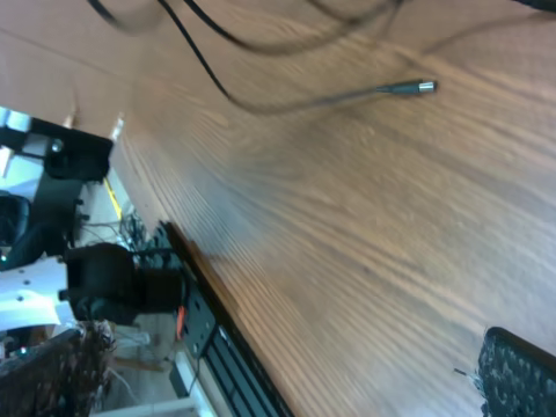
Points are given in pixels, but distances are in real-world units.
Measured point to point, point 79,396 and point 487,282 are 26.9 cm apart.
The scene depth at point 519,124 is 26.7 cm.
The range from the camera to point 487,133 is 28.4 cm.
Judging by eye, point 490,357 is 8.8 cm from the camera.
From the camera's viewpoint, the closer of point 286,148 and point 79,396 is point 79,396.
